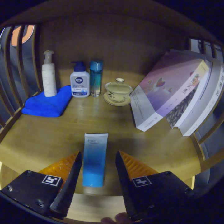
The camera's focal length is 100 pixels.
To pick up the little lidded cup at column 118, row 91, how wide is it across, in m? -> 0.066 m
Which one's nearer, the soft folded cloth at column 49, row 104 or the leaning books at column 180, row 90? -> the leaning books
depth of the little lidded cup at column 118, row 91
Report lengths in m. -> 0.259 m
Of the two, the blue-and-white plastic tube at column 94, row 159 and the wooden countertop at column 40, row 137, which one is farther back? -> the wooden countertop
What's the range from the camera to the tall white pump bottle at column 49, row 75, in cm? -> 26.4 cm
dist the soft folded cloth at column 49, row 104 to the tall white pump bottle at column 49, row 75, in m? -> 0.114 m
